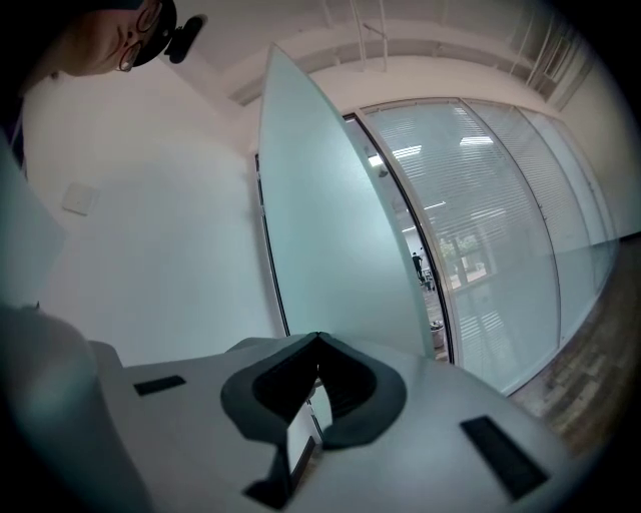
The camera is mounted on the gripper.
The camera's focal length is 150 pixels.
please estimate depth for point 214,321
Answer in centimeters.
Roughly 50.3 cm from the viewpoint.
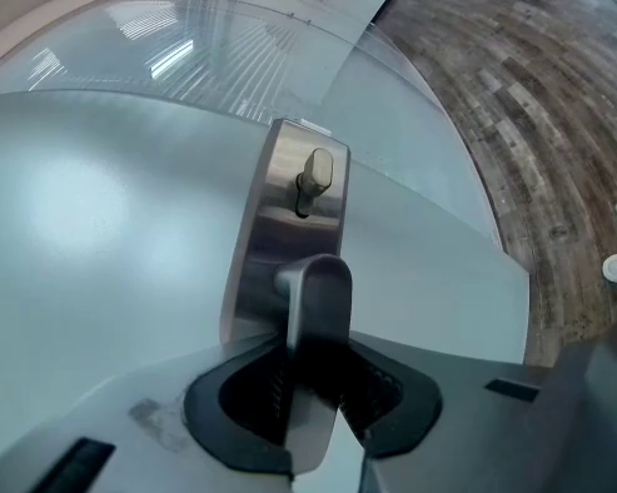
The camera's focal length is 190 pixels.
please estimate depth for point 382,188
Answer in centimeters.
Roughly 36.5 cm from the viewpoint.
